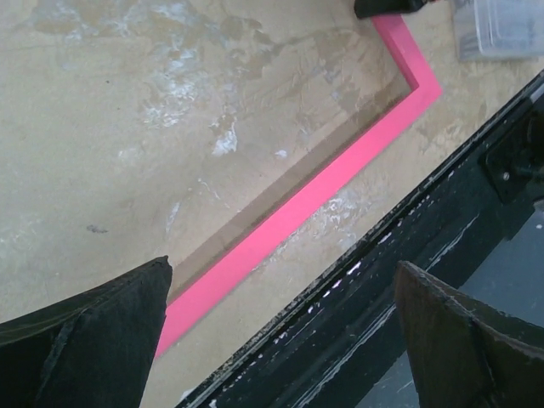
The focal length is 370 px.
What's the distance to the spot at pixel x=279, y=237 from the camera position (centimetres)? 29.8 centimetres.
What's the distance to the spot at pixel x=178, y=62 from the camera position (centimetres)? 27.6 centimetres.
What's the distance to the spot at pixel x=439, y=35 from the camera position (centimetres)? 37.4 centimetres.
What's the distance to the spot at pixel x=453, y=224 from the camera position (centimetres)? 38.6 centimetres.
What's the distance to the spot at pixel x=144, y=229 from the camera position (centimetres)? 27.0 centimetres.
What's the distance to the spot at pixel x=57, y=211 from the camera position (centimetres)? 24.9 centimetres.
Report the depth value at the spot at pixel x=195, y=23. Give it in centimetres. 28.0 centimetres.
